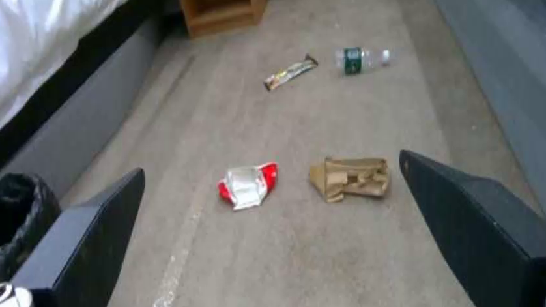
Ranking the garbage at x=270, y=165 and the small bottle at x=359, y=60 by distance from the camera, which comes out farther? The small bottle.
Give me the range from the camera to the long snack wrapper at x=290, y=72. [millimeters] 1198 mm.
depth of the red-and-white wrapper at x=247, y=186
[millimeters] 802 mm.
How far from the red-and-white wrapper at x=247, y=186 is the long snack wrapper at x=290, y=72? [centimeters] 50.4 cm.
